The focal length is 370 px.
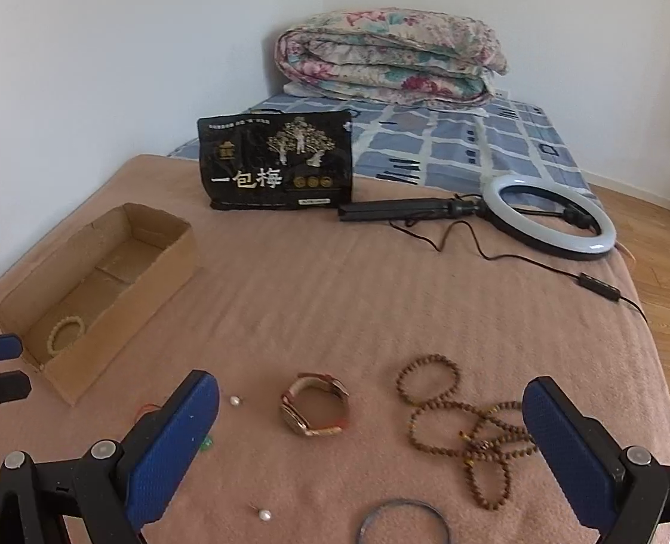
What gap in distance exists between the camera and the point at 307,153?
521 millimetres

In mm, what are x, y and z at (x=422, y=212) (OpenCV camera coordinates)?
(130, -89, 532)

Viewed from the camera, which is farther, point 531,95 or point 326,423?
point 531,95

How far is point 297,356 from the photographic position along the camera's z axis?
0.357 m

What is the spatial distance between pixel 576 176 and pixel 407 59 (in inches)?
24.60

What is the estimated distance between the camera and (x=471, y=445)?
0.884 ft

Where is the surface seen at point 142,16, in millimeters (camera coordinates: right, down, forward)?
(-448, -564, 591)

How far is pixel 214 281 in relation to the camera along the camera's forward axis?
1.451 ft

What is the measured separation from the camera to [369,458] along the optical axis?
10.81 inches

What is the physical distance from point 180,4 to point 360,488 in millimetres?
1021

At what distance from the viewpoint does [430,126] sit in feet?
3.112

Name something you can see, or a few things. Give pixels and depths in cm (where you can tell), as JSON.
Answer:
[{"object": "bangle", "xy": [405, 540]}, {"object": "watch", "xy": [314, 404], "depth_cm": 31.5}]

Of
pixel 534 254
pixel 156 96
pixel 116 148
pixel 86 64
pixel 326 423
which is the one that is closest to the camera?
pixel 326 423

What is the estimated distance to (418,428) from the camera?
292 millimetres

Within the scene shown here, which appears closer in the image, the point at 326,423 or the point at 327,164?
the point at 326,423

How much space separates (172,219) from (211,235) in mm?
82

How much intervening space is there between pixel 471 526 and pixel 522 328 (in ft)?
0.759

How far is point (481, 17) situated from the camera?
1.172 m
